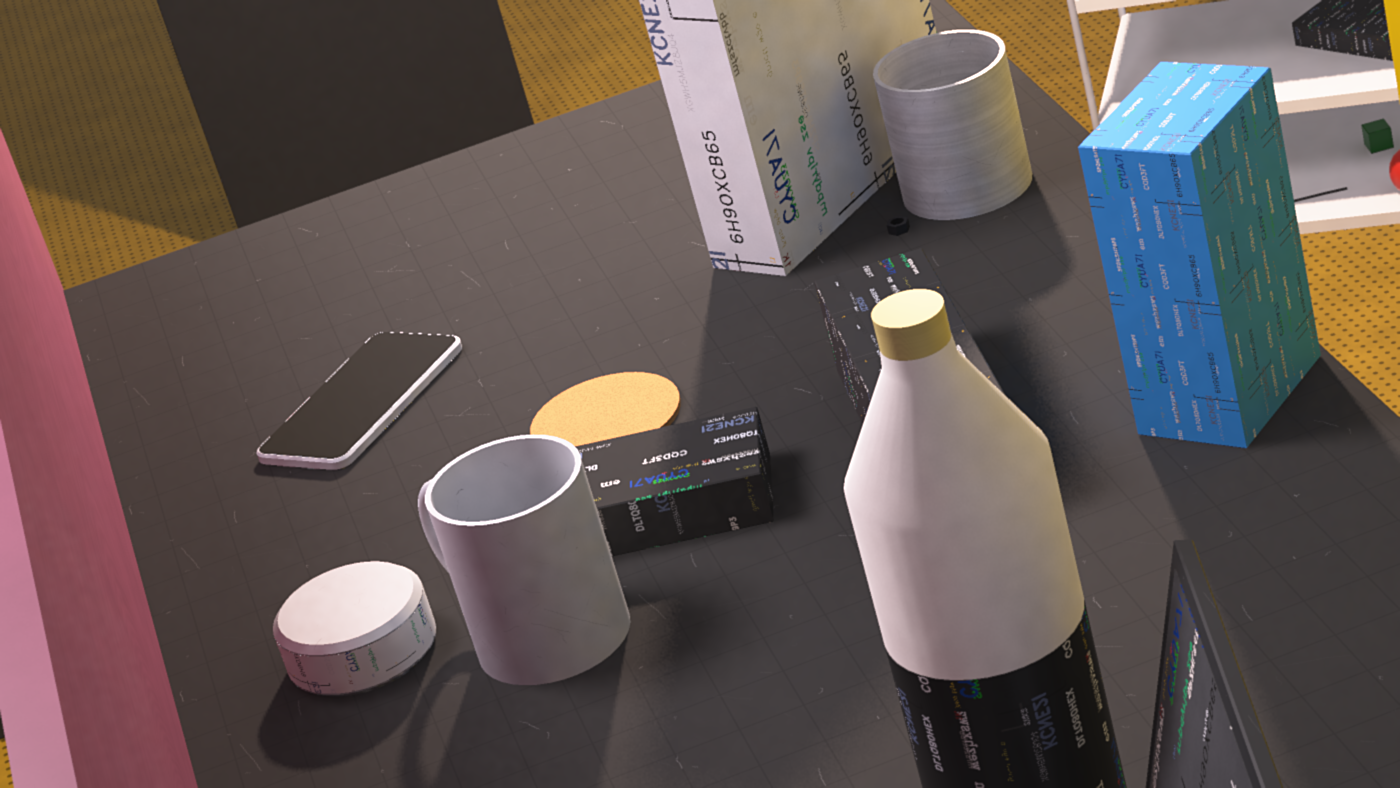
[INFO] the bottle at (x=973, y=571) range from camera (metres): 1.33
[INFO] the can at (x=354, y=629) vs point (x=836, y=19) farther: point (x=836, y=19)
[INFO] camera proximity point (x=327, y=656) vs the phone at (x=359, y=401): point (x=327, y=656)
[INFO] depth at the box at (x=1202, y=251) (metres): 1.69
